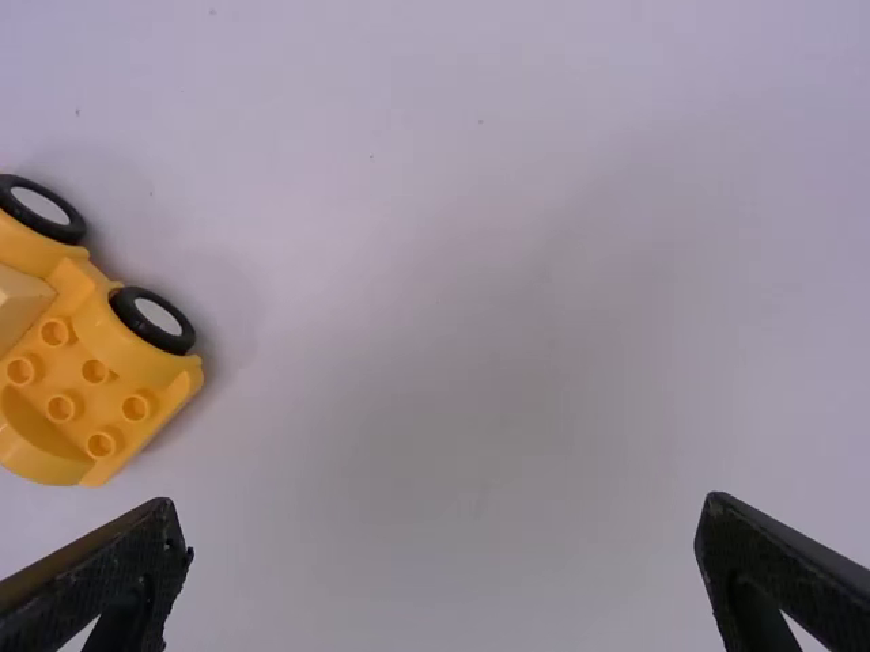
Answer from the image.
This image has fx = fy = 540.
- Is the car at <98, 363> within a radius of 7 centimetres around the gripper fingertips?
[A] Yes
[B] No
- [B]
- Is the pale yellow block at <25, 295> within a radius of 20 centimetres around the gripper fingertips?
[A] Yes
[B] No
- [A]
